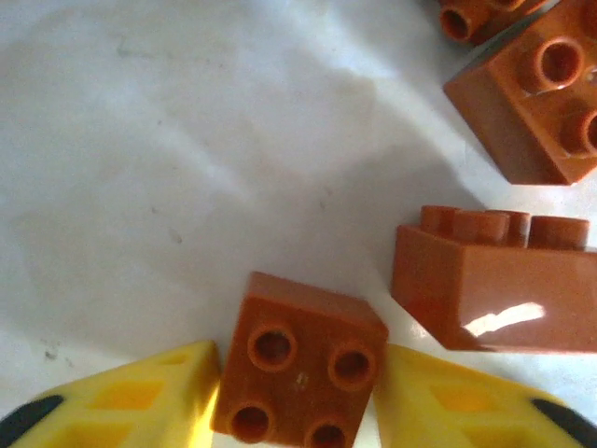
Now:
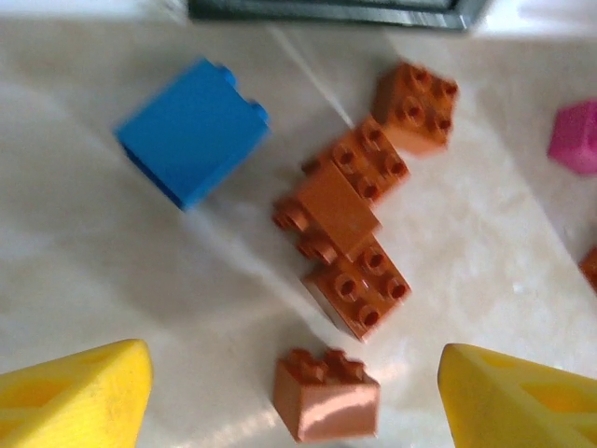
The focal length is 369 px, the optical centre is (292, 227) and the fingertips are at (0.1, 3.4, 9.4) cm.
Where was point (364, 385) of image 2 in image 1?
[589, 259]
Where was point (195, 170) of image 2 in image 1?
out of view
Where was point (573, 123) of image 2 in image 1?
out of view
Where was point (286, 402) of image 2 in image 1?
[422, 285]
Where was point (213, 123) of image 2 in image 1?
out of view
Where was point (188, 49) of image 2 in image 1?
out of view
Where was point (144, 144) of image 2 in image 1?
out of view
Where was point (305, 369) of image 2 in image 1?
[463, 223]
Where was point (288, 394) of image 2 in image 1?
[426, 270]
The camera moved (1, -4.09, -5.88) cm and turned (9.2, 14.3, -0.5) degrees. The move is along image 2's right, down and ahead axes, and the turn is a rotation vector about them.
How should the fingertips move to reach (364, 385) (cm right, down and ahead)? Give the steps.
Match in image 1: (589, 259)
Lens distortion: small
With the camera's turn undone = (589, 259) rotated by (-9.2, -14.3, 0.5) degrees = (465, 313)
Shift in x = 465 - 364 = 101 px
Pixels from centre = 465 - 292 = 173 px
Depth = (focal length * move right - pixels from centre * move ahead) / shift = (369 * 1 - 173 * (-5.88)) / 101 = (369 - (-1017.24)) / 101 = 1386.24 / 101 = 13.7 cm
Right of the camera = (x - centre x) * depth / focal length = (364 - 292) * 13.7 / 369 = 2.7 cm
Down from the camera = (y - centre y) * depth / focal length = (385 - 227) * 13.7 / 369 = 5.9 cm
Offset = (right, down, depth) - fingertips = (2.7, 5.9, 13.7) - (0.1, 3.4, 9.4) = (2.6, 2.5, 4.3) cm
Between the fingers? no
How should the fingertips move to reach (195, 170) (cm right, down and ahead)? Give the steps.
Match in image 1: out of view, so can't triangulate
Estimated depth ~ 11.6 cm
Right of the camera = (x - centre x) * depth / focal length = (195 - 292) * 11.6 / 369 = -3.0 cm
Down from the camera = (y - centre y) * depth / focal length = (170 - 227) * 11.6 / 369 = -1.8 cm
Offset = (right, down, depth) - fingertips = (-3.0, -1.8, 11.6) - (0.1, 3.4, 9.4) = (-3.1, -5.2, 2.2) cm
Between the fingers? no
